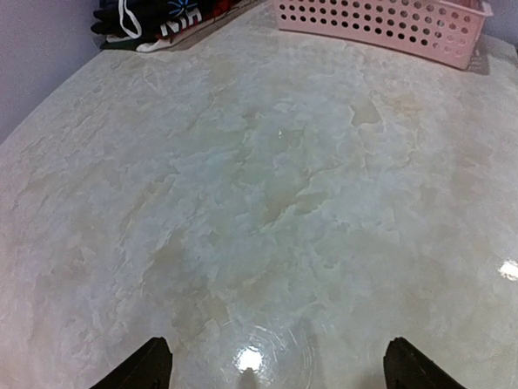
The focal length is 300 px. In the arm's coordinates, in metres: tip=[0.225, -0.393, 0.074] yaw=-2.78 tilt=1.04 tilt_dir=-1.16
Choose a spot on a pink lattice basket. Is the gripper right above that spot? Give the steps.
Pink lattice basket: pixel (440, 30)
Going straight down, the gripper lands at: (288, 369)
Gap right in the picture ≈ 0.188 m
Gap up in the picture ≈ 0.308 m
Picture right, in the arm's axes = (cos(yaw), sin(yaw)) = (cos(-2.78), sin(-2.78)) = (-0.935, -0.354)
Picture up, in the arm's axes = (-sin(yaw), cos(yaw)) = (0.354, -0.935)
Move = gap right * picture right + gap up * picture up = 0.188 * (-0.935, -0.354) + 0.308 * (0.354, -0.935) = (-0.067, -0.355) m
Goal = tip + move = (0.225, -0.393) + (-0.067, -0.355) = (0.158, -0.748) m
Distance to move = sqrt((-0.067)^2 + (-0.355)^2) = 0.361 m
Lined up (within 0.02 m)? 0.361 >= 0.02, so no
